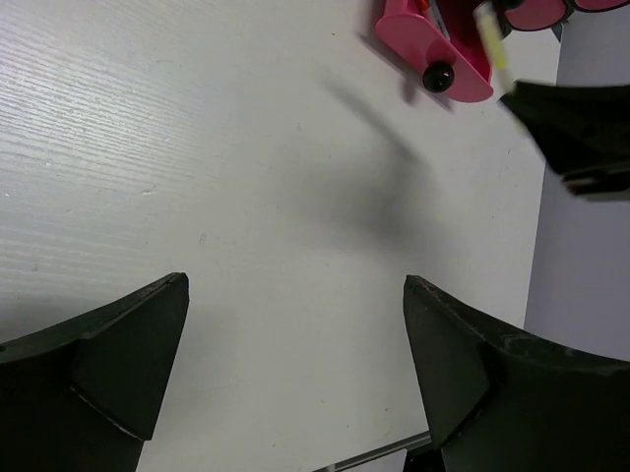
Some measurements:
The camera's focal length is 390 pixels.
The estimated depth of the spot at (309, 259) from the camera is 33.8 cm.
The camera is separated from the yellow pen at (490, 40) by 29.0 cm.
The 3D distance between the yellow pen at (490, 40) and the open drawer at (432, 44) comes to 7.6 cm.
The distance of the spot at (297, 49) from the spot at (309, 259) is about 17.3 cm.
